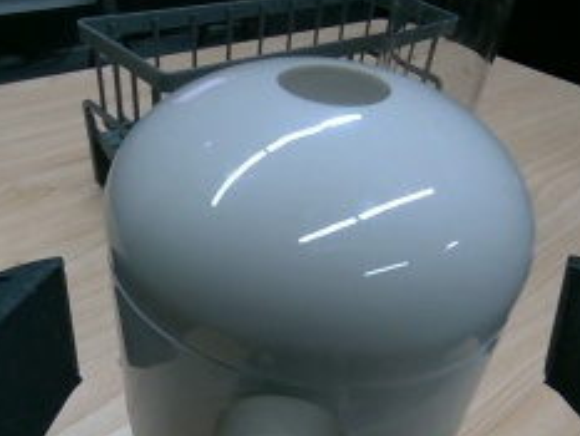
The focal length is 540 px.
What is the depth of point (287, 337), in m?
0.057
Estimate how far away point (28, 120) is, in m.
0.420
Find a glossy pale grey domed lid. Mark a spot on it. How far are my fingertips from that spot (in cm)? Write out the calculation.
Where the fingertips would meet: pixel (317, 288), depth: about 11.2 cm
Glossy pale grey domed lid: pixel (322, 215), depth: about 5.7 cm
Forward = object depth - fingertip depth = 5.7 - 11.2 = -5.5 cm
Right of the fingertips: about -0.4 cm
Down from the fingertips: about -0.9 cm
Total distance = sqrt(forward^2 + right^2 + down^2) = sqrt((-5.5)^2 + (-0.4)^2 + (-0.9)^2) = 5.6 cm
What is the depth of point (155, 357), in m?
0.068
